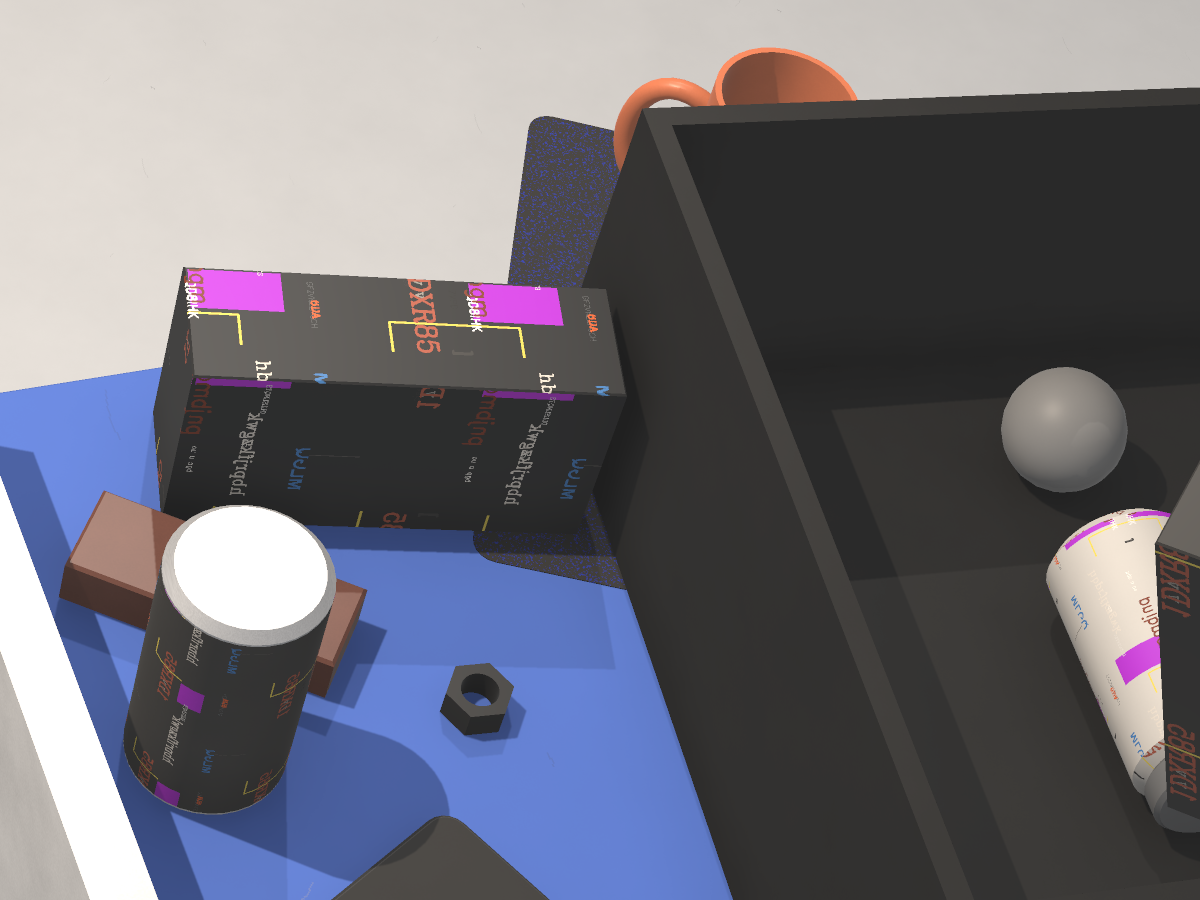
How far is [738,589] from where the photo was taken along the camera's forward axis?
4.458 ft

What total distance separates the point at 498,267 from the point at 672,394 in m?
1.056

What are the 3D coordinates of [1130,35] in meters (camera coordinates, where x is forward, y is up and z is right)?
(2.785, 0.337, 0.431)

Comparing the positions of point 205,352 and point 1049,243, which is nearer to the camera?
point 205,352

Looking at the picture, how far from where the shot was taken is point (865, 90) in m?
2.668

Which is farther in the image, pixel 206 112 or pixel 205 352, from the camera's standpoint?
pixel 206 112

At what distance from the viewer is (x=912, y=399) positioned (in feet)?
5.197

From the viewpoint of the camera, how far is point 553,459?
4.742 ft

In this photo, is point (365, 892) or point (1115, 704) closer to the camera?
point (365, 892)

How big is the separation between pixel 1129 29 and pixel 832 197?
1.365 metres

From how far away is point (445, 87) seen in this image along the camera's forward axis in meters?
2.561

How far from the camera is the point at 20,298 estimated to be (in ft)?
7.657

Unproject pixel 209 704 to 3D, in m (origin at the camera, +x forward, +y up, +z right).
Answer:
(1.295, -0.096, -0.147)

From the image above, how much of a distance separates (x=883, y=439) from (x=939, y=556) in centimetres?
6.8

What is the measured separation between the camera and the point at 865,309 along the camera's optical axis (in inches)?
61.29

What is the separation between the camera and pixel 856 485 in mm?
1542

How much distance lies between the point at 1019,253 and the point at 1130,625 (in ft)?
0.645
